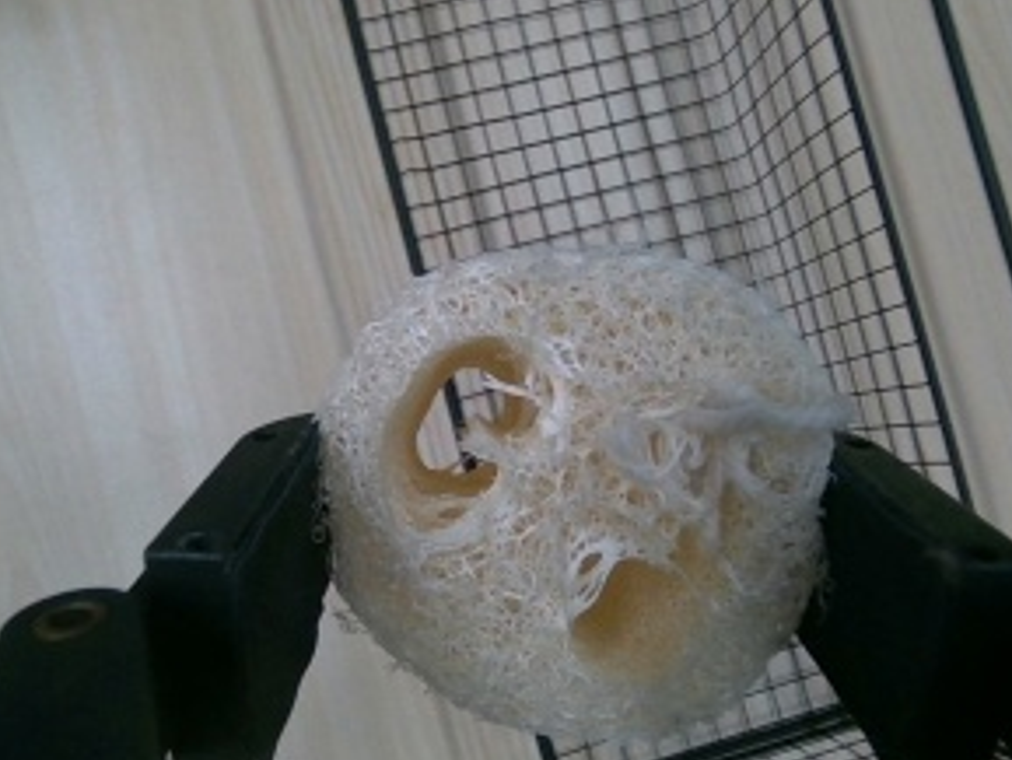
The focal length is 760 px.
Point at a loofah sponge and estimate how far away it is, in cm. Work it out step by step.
Location: (576, 576)
Edges: (326, 441), (817, 535)
Apparent span = √((817 − 326)² + (535 − 441)²) = 500 px
Physical span ≈ 5.8 cm
Depth = focal length × physical span ÷ apparent span = 760 × 5.8 ÷ 500 = 8.8 cm
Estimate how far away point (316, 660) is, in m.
0.290
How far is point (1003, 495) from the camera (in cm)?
30.9
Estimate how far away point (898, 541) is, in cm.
7.3
